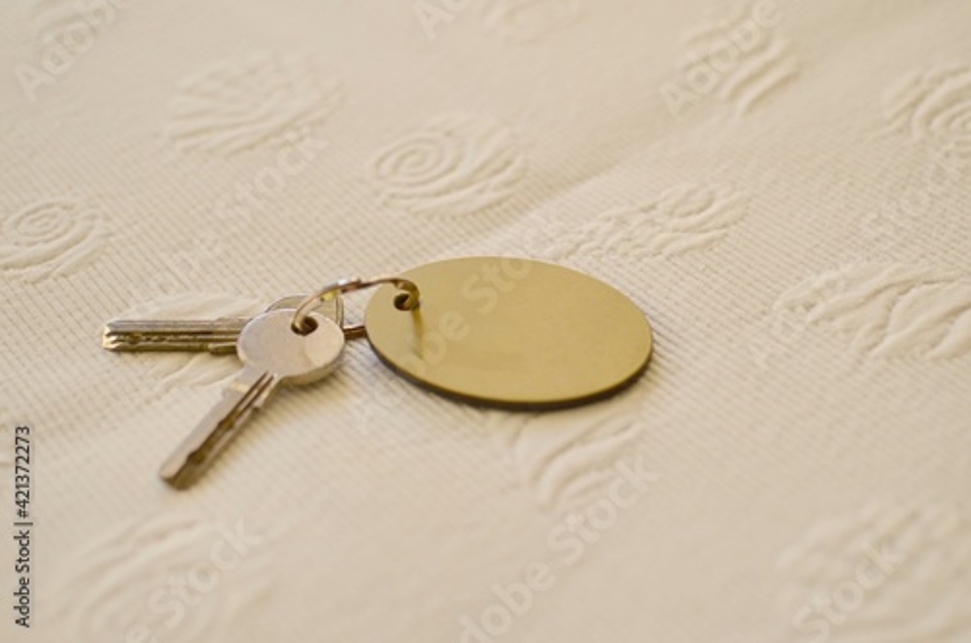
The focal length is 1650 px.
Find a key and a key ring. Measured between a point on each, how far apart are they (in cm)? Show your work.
Key: at (197, 331), depth ≈ 35.0 cm
Key ring: at (350, 288), depth ≈ 33.6 cm
Difference across the image ≈ 3.5 cm
Depth difference = 35.0 - 33.6 = 1.4 cm
Total distance = √(difference across the image² + depth difference²) = √(3.5² + 1.4²) = 3.8 cm
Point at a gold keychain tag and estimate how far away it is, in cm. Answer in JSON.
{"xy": [511, 333], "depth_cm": 34.0}
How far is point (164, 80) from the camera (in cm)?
43.6
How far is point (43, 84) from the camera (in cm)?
43.7
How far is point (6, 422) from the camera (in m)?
0.340
